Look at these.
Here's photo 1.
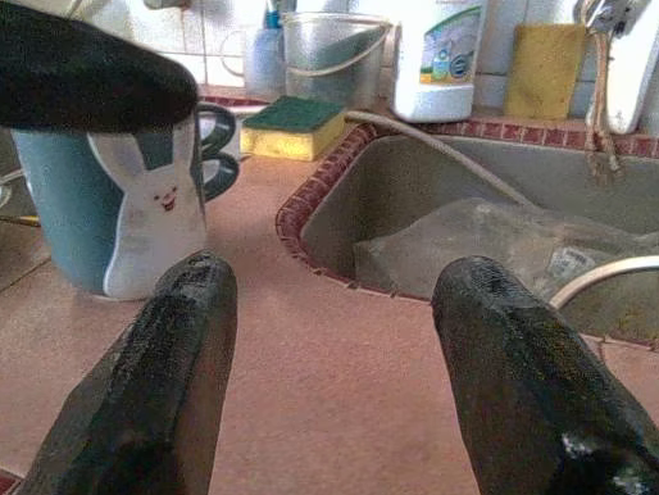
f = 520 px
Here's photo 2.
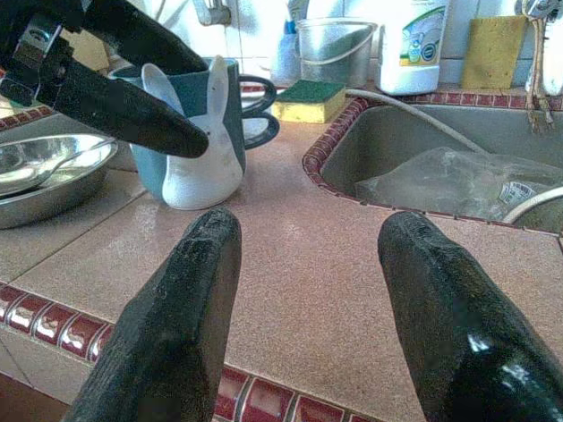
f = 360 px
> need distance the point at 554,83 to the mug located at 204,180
0.468m
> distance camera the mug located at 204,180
0.238m
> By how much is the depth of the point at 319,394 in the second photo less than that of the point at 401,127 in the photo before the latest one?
0.386m
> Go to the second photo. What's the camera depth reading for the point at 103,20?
0.201m
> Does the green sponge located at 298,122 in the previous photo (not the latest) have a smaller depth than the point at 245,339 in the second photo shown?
no
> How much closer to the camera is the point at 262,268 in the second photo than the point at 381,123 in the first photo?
0.323m
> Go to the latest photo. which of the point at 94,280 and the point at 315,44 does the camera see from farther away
the point at 315,44
